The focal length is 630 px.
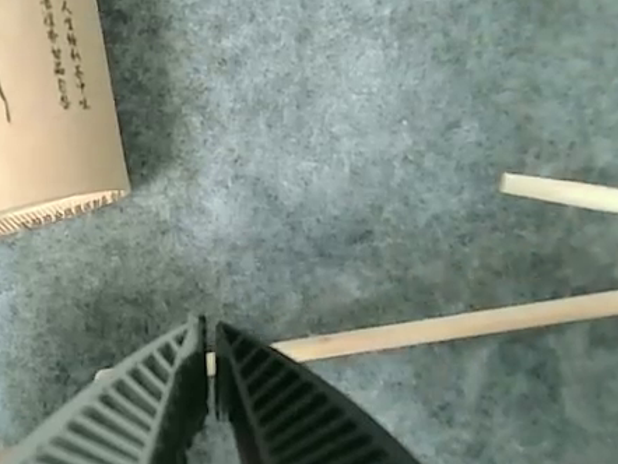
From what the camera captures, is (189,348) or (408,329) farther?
(408,329)

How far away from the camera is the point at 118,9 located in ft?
0.523

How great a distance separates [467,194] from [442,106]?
0.071 ft

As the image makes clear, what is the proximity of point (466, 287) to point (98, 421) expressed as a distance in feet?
0.295

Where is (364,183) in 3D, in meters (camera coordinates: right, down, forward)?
(0.013, -0.012, 0.153)

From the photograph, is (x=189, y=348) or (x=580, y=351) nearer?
(x=189, y=348)

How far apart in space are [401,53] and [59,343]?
111 mm

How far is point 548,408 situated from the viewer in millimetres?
147

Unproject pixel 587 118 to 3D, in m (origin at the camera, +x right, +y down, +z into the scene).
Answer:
(0.064, -0.026, 0.150)

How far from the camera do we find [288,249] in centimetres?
15.3

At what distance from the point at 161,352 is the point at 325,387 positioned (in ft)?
0.106

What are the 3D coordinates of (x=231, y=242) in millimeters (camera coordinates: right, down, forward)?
(-19, 3, 154)

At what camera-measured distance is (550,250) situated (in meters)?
0.149

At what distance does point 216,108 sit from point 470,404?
0.093m

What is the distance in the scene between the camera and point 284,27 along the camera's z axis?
15.6 cm

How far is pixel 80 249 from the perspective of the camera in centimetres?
15.7

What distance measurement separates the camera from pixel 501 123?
0.152 m

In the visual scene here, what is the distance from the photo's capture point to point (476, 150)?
0.152 metres

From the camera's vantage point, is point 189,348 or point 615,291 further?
point 615,291

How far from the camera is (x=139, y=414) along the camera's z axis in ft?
0.316

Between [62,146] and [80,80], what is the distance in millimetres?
14
